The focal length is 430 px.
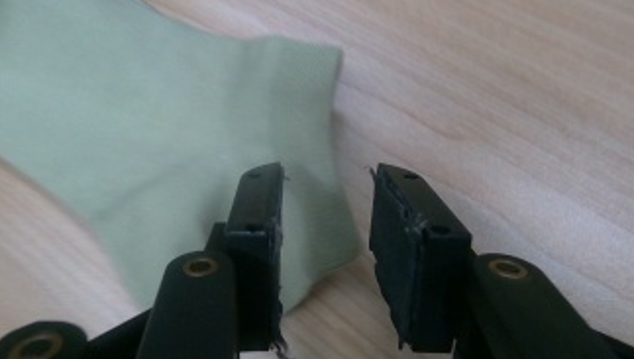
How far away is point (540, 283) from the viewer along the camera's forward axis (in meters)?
0.070

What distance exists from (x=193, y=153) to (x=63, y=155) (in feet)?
0.162

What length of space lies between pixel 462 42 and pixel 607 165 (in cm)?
6.1

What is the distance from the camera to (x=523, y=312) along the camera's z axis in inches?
2.46

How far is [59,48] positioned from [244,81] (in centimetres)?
7.4

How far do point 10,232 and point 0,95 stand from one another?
0.053 meters

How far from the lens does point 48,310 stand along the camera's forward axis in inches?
5.24

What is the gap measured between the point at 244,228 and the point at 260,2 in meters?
0.115

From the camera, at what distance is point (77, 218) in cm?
14.0

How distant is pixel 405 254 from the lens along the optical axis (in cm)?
8.3

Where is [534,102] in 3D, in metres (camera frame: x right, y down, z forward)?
(0.072, -0.025, 0.147)

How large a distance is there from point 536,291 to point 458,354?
0.018m

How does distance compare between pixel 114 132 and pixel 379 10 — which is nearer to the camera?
pixel 114 132

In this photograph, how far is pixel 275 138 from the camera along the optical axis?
126mm

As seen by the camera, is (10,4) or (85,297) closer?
(85,297)

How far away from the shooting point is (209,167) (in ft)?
0.415

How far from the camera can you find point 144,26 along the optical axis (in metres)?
0.155

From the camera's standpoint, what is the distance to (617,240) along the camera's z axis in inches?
5.32

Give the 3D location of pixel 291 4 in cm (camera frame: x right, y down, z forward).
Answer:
(-1.0, -6.5, 15.9)

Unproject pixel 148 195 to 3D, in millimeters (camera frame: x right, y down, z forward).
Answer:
(-51, 5, 125)
